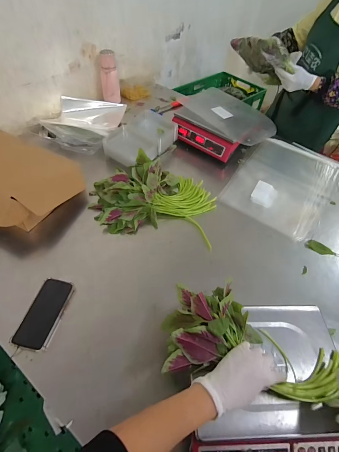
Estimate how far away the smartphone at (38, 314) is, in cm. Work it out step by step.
Opposite edges: (64, 281), (25, 348)
Real span across the line of sight: about 18.5 cm
Span in pixels = sqrt((64 - 25)^2 + (348 - 281)^2) = 78 px
Focal length: about 250 px
Depth = focal length * real span / span in pixels = 250 * 18.5 / 78 = 59.3 cm
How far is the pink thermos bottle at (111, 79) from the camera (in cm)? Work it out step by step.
Opposite edges: (105, 49), (112, 102)
Real span across the line of sight: about 24.7 cm
Span in pixels = sqrt((112 - 105)^2 + (102 - 49)^2) = 53 px
Depth = focal length * real span / span in pixels = 250 * 24.7 / 53 = 116.5 cm
